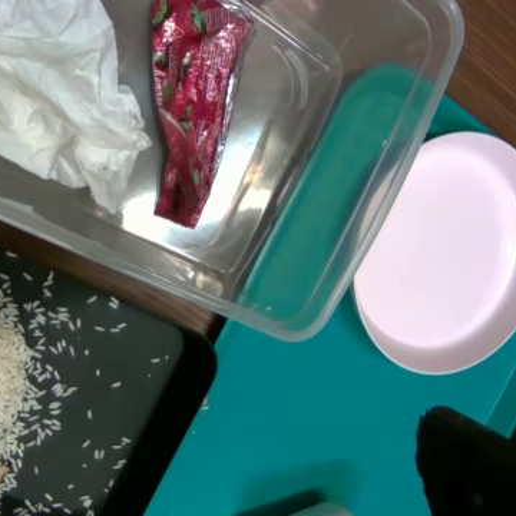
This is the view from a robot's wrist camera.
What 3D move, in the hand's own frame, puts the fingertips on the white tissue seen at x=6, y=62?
Left by 97 millimetres, up by 59 millimetres and forward by 182 millimetres.
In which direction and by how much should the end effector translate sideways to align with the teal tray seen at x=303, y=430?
Right by 82 millimetres.
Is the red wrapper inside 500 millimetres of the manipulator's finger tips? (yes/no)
Yes.
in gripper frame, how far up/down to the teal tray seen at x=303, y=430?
Down by 209 millimetres.
